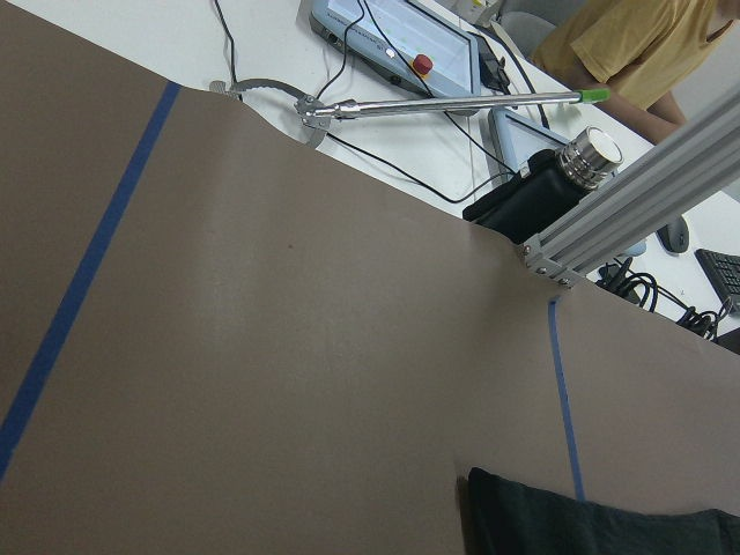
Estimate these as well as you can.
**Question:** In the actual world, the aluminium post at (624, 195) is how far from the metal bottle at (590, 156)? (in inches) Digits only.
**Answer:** 2.4

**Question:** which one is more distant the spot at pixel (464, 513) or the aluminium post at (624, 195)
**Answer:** aluminium post at (624, 195)

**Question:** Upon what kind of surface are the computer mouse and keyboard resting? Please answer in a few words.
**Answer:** A white tabletop

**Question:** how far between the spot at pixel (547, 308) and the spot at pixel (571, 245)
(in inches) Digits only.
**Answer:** 2.6

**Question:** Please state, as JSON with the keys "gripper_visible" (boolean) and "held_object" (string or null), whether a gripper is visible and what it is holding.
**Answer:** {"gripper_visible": false, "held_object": null}

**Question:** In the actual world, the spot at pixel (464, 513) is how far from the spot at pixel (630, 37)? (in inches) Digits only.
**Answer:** 49.0

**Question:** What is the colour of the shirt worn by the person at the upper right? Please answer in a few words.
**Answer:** Mustard yellow

